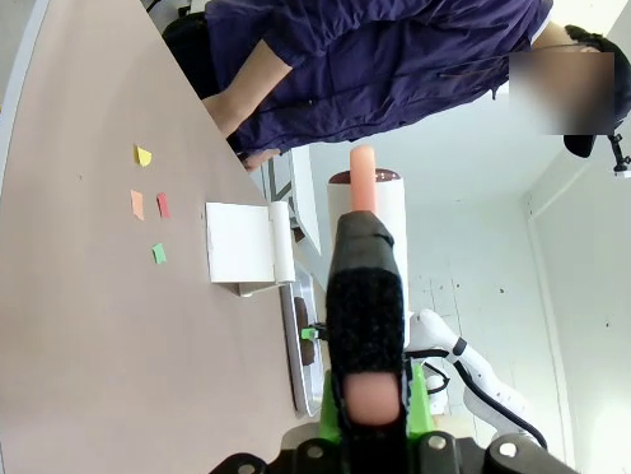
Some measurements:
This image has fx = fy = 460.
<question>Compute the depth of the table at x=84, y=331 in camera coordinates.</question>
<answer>276 millimeters</answer>
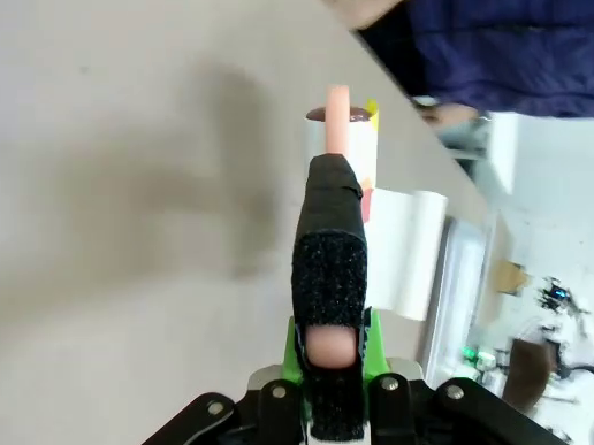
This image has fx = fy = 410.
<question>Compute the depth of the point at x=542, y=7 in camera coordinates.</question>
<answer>414 millimeters</answer>
